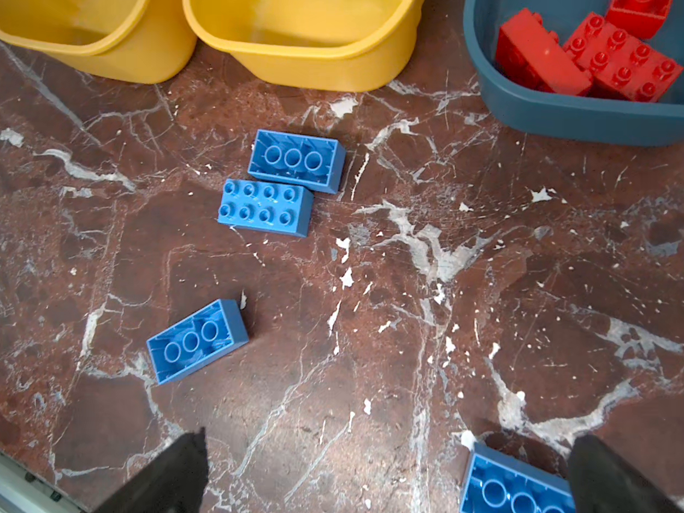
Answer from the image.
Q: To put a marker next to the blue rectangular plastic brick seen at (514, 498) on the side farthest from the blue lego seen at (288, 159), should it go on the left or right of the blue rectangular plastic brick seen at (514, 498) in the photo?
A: Right
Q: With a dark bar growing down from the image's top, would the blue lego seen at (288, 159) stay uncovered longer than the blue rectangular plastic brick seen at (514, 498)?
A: No
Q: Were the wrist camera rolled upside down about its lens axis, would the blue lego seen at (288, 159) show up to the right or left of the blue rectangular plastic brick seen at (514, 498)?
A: Right
